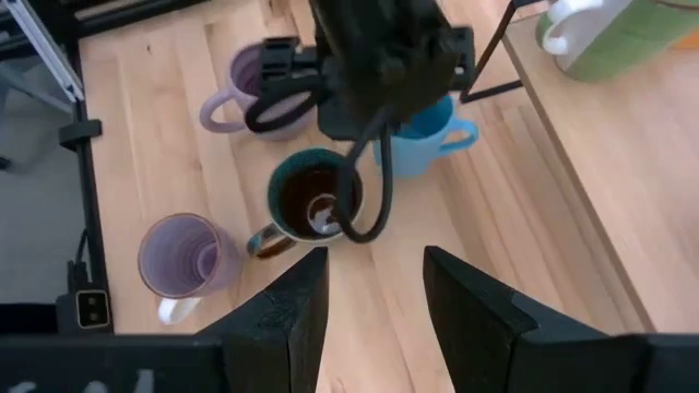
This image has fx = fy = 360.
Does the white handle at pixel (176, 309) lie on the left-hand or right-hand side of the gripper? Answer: left
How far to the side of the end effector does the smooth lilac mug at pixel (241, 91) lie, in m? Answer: left by 0.138m
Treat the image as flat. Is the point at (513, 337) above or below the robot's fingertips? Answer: below
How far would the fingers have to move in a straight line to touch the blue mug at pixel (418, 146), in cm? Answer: 27.3cm
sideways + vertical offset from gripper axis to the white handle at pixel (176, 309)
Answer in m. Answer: left by 0.185m; down by 0.178m
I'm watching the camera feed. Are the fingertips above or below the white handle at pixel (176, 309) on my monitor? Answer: above
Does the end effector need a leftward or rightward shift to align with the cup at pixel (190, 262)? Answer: left
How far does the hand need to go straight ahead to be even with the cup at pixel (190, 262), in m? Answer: 0.280m
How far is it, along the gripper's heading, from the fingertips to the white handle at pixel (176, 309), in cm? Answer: 20.2cm
